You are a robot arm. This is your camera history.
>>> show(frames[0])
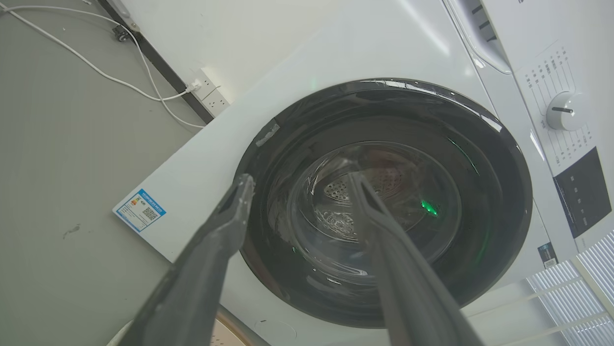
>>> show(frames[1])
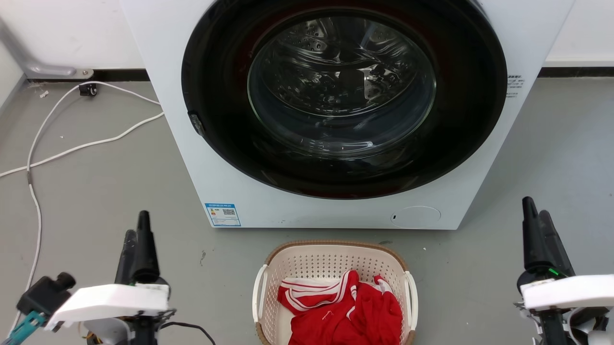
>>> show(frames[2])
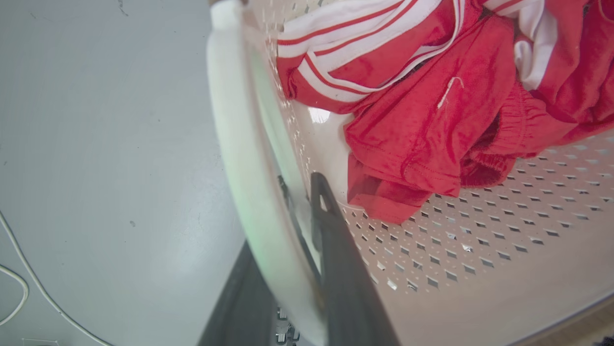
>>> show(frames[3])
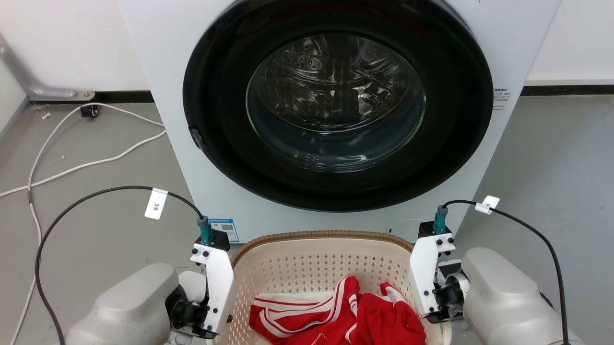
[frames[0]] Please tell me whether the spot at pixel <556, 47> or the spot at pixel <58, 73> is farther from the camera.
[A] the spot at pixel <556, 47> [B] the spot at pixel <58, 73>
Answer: [B] the spot at pixel <58, 73>
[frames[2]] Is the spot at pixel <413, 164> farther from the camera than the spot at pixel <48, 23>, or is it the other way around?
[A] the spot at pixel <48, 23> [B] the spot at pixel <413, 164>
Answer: [A] the spot at pixel <48, 23>
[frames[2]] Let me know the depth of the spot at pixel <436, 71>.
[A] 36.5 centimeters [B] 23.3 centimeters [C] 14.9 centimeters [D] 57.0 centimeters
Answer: [B] 23.3 centimeters
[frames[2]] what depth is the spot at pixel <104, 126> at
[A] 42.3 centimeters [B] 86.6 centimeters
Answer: [A] 42.3 centimeters
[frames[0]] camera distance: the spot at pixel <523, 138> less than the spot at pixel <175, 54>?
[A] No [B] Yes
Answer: [B] Yes
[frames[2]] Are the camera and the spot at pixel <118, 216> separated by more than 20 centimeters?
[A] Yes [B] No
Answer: [A] Yes
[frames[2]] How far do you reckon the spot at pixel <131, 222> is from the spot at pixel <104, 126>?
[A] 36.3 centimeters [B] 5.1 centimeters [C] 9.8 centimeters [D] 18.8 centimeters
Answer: [D] 18.8 centimeters
